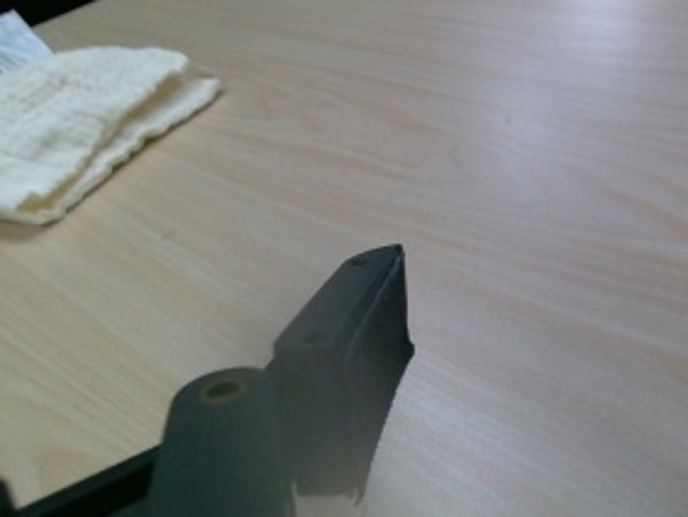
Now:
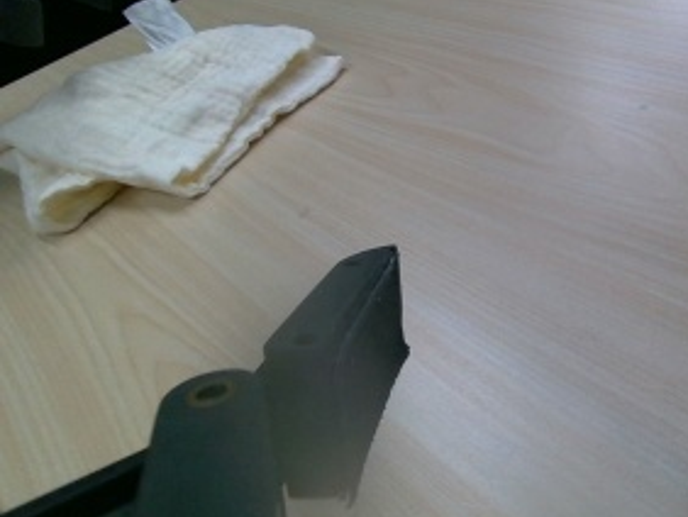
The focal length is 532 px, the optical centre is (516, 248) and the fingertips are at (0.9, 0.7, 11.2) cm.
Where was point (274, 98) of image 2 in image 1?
[142, 121]
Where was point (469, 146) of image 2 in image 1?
[344, 164]
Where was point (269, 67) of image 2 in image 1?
[136, 89]
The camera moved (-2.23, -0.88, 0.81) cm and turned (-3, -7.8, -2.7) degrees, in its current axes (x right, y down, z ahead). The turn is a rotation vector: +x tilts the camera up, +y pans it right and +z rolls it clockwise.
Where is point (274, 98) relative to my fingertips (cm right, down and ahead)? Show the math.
Same point in image 1: (142, 121)
Lens distortion: small
With the camera's turn undone = (142, 121) rotated by (3, 7.8, 2.7) degrees = (243, 88)
Parallax in x = 243 - 274 = -31 px
Pixels from centre = 243 - 516 = -273 px
Depth = (focal length × move right - pixels from centre × move ahead) / parallax = (532 × (-2.23) - (-273) × 0.81) / (-31) = (-1186.36 - (-221.13)) / (-31) = -965.23 / (-31) = 31.1 cm
Right of the camera = (x - centre x) × depth / focal length = (274 - 516) × 31.1 / 532 = -14.1 cm
Down from the camera = (y - centre y) × depth / focal length = (98 - 248) × 31.1 / 532 = -8.8 cm
From the fingertips = (right, down, depth) - fingertips = (-14.1, -8.8, 31.1) - (0.9, 0.7, 11.2) = (-15.0, -9.5, 19.9) cm
Would closing now pinch that exact spot? no
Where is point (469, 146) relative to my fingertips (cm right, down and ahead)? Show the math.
Same point in image 1: (344, 164)
Lens distortion: small
With the camera's turn undone = (344, 164) rotated by (3, 7.8, 2.7) degrees = (424, 132)
Parallax in x = 424 - 469 = -45 px
Pixels from centre = 424 - 516 = -92 px
Depth = (focal length × move right - pixels from centre × move ahead) / parallax = (532 × (-2.23) - (-92) × 0.81) / (-45) = (-1186.36 - (-74.52)) / (-45) = -1111.84 / (-45) = 24.7 cm
Right of the camera = (x - centre x) × depth / focal length = (469 - 516) × 24.7 / 532 = -2.2 cm
Down from the camera = (y - centre y) × depth / focal length = (146 - 248) × 24.7 / 532 = -4.7 cm
From the fingertips = (right, down, depth) - fingertips = (-2.2, -4.7, 24.7) - (0.9, 0.7, 11.2) = (-3.1, -5.4, 13.5) cm
Would closing now pinch that exact spot? no
